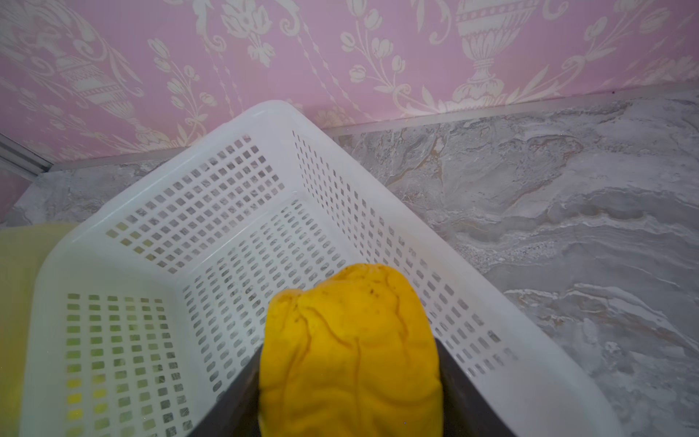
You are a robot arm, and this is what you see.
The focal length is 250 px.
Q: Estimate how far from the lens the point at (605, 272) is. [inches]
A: Close to 8.5 inches.
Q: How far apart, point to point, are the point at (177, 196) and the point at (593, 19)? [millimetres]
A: That's roughly 475 millimetres.
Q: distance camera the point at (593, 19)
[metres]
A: 0.261 metres from the camera.
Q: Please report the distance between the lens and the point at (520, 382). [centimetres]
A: Close to 13.2 centimetres.
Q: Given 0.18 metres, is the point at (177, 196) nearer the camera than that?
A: no
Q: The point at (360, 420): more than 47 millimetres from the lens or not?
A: yes
